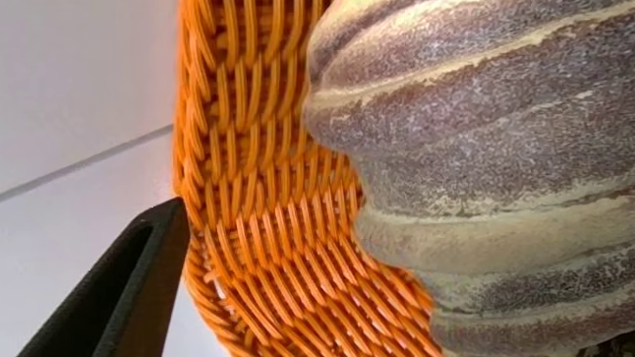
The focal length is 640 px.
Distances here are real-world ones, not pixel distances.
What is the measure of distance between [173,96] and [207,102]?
0.01 meters

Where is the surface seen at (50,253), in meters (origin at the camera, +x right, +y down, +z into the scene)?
(-0.089, 0.026, 0.217)

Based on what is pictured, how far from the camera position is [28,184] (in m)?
0.19

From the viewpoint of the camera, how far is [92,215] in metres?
0.22

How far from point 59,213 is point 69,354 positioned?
0.437 feet

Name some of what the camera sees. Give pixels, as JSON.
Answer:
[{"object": "loaf", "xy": [529, 140]}]

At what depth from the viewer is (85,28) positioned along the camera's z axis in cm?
17.1

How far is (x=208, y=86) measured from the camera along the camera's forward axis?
19.1cm

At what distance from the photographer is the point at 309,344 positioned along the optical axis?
24.8cm

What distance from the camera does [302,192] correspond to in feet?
0.82

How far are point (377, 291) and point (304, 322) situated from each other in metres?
0.03

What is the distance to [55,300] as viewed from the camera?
9.24 inches

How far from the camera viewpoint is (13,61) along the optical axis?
0.16 metres

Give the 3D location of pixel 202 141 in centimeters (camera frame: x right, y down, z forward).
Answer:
(-3.6, -1.1, 20.6)

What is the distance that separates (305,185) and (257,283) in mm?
45
